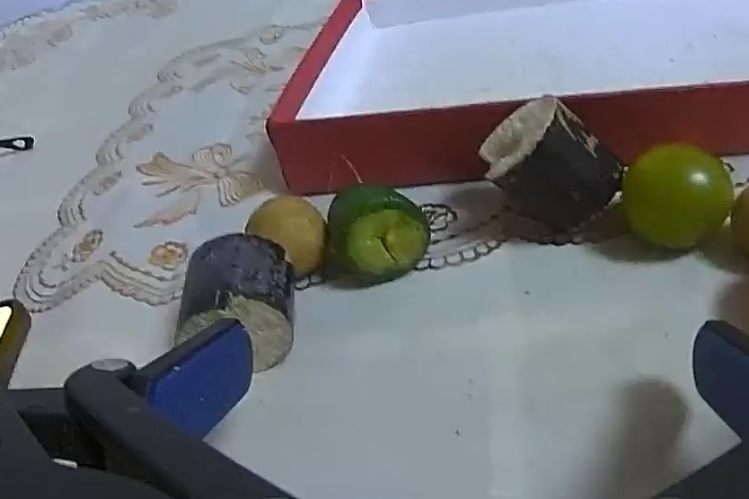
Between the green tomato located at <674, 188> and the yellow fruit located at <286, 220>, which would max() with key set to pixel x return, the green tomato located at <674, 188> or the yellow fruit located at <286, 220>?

the green tomato

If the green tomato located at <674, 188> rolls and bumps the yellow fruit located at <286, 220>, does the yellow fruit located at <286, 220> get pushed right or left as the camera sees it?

left

